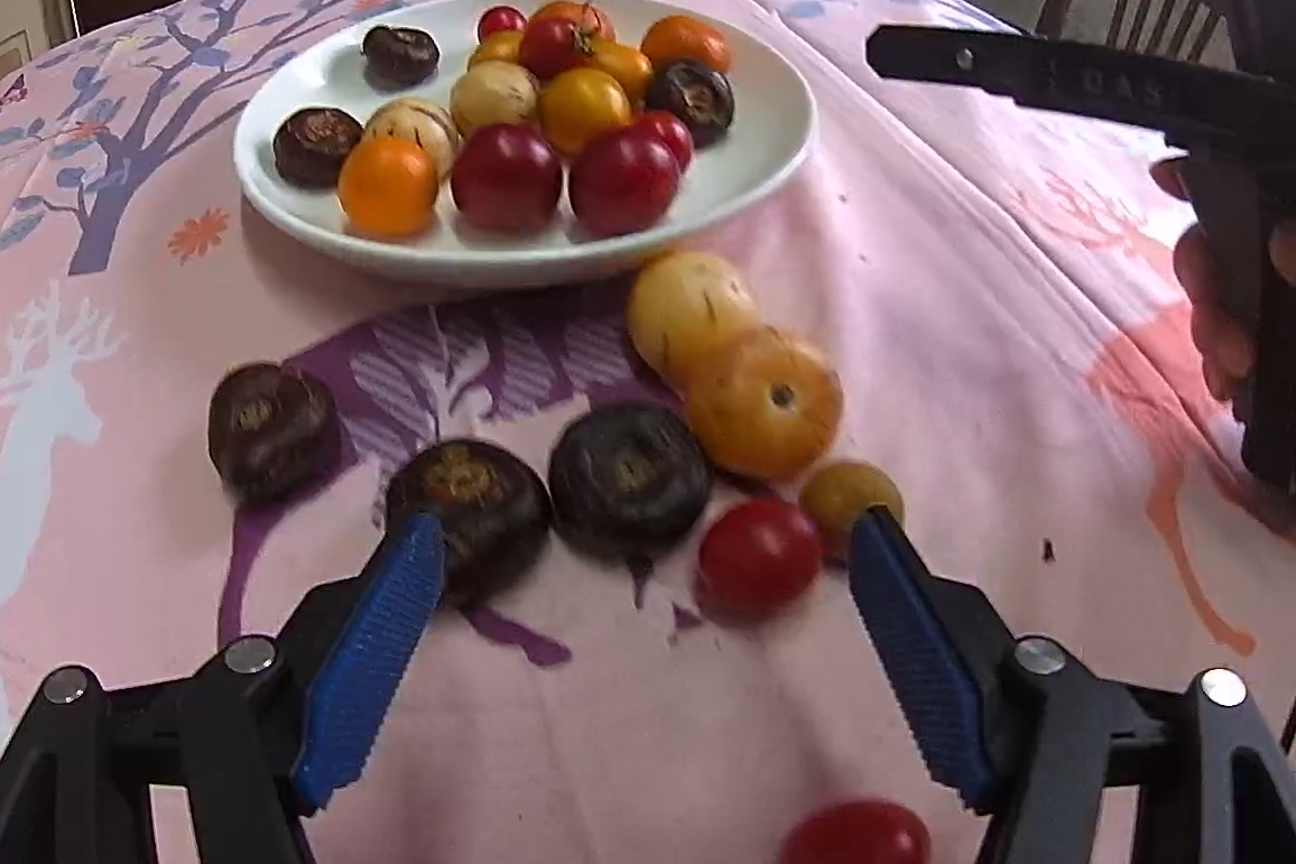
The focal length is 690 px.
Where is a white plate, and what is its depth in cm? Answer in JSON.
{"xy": [768, 139], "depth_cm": 28.9}
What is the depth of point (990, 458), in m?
0.198
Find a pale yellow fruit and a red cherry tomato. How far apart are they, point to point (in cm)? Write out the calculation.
Pale yellow fruit: pixel (687, 300), depth ≈ 20.1 cm
Red cherry tomato: pixel (855, 862), depth ≈ 10.3 cm
Offset in the image plane ≈ 11.8 cm
Depth offset = 20.1 - 10.3 = 9.8 cm
Straight-line distance = √(offset in the image plane² + depth offset²) = √(11.8² + 9.8²) = 15.3 cm
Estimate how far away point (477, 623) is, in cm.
16.0
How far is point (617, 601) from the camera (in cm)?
16.7
